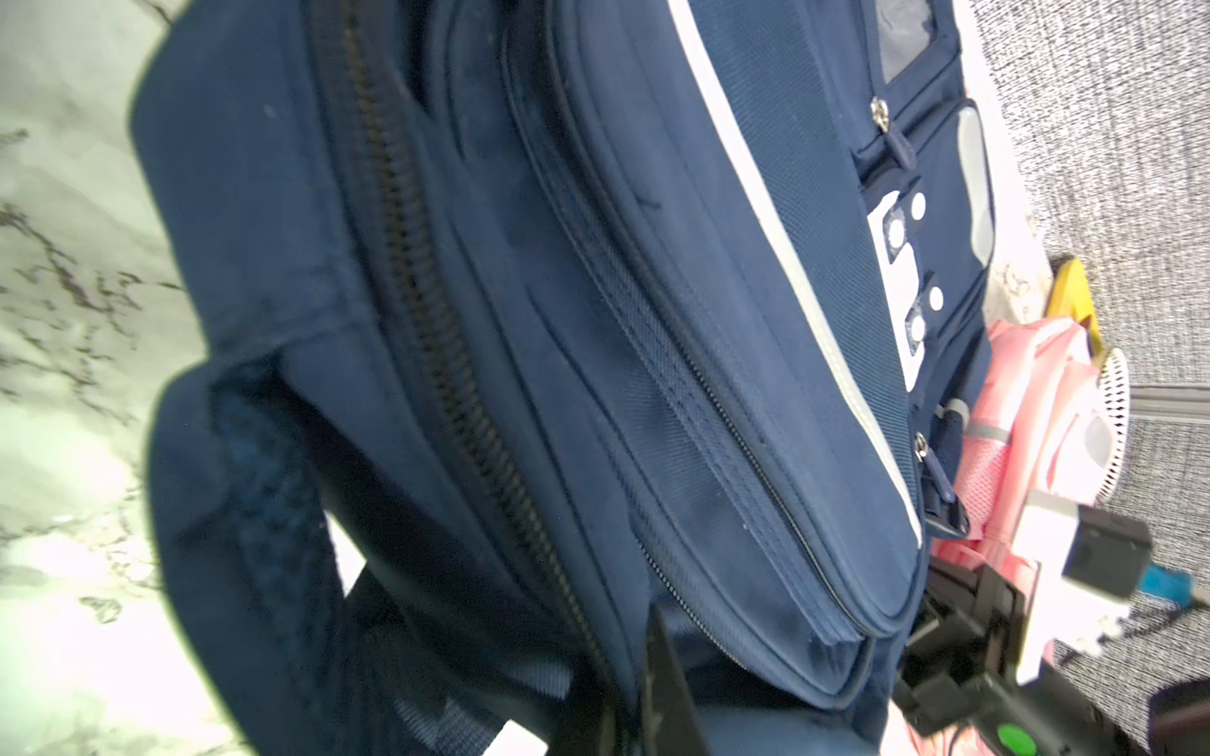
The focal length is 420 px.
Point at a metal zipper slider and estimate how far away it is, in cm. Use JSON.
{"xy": [901, 148], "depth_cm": 22.4}
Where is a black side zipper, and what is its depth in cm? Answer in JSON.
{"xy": [388, 171], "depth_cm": 5.8}
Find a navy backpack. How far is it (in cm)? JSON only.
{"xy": [581, 253], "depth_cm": 8.2}
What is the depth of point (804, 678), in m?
0.12
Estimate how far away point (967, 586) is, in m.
0.25
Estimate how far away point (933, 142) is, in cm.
26.0
